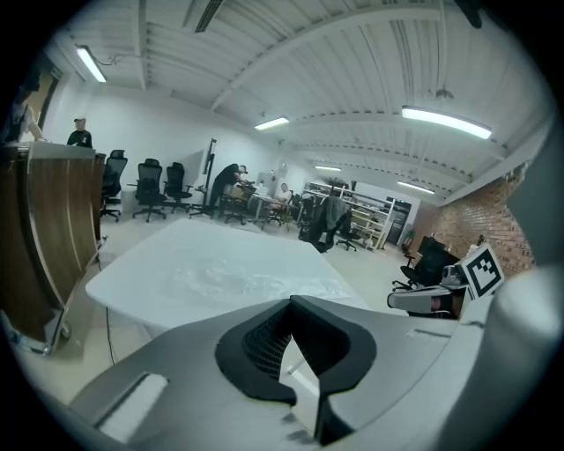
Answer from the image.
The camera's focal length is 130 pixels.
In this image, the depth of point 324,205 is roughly 173 centimetres.
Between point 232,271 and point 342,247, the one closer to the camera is point 232,271.
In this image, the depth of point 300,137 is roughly 365 centimetres.
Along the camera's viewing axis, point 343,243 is 400 centimetres out.
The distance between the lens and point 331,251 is 304 centimetres.
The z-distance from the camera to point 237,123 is 308 centimetres.
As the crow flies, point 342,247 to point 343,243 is 41 centimetres.
